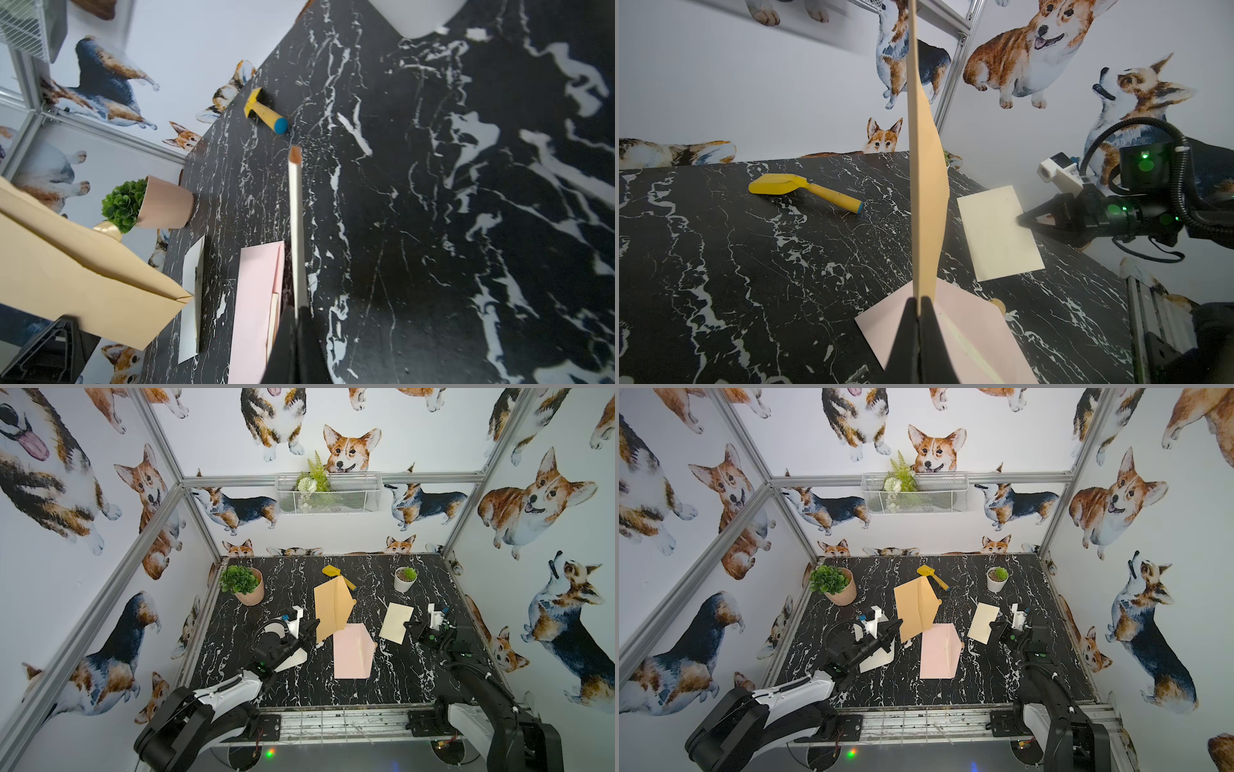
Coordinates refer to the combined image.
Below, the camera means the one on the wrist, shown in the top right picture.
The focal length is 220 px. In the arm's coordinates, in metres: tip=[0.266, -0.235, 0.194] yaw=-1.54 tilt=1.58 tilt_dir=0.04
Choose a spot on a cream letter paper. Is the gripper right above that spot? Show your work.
Cream letter paper: pixel (994, 233)
Spot straight below the gripper: (920, 308)
Gap right in the picture ≈ 0.157 m
Gap up in the picture ≈ 0.222 m
Picture right, in the arm's axes = (cos(yaw), sin(yaw)) = (cos(-1.54), sin(-1.54)) = (0.031, -1.000)
Picture up, in the arm's axes = (-sin(yaw), cos(yaw)) = (1.000, 0.031)
Move = gap right × picture right + gap up × picture up = 0.157 × (0.031, -1.000) + 0.222 × (1.000, 0.031) = (0.227, -0.150) m
Goal = tip + move = (0.266, -0.235) + (0.227, -0.150) = (0.493, -0.385) m
Distance to move = √(0.227² + (-0.150)²) = 0.272 m
Lined up (within 0.02 m)? 0.272 ≥ 0.02, so no
